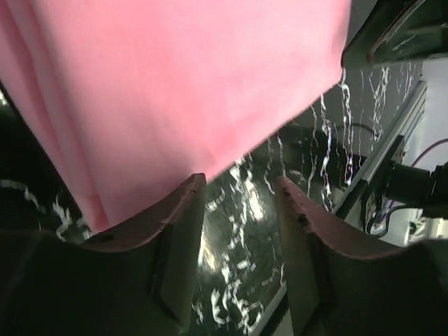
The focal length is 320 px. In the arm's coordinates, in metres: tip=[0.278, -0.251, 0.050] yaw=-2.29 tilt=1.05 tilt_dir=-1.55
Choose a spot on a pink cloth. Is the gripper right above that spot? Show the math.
Pink cloth: pixel (150, 63)
Where the gripper would land: (202, 173)
Offset right in the picture: about -0.030 m
Offset up in the picture: about 0.055 m
Picture right, in the arm's axes = (cos(yaw), sin(yaw)) = (cos(-2.29), sin(-2.29)) = (-0.659, -0.752)
Picture up, in the arm's axes = (-sin(yaw), cos(yaw)) = (0.752, -0.659)
Move = offset right * picture right + offset up * picture up = -0.030 * (-0.659, -0.752) + 0.055 * (0.752, -0.659) = (0.061, -0.014) m
New position = tip + move = (0.278, -0.251) + (0.061, -0.014) = (0.339, -0.265) m
Distance to move = sqrt(0.061^2 + (-0.014)^2) = 0.063 m
Lined up (within 0.02 m)? 0.063 >= 0.02, so no
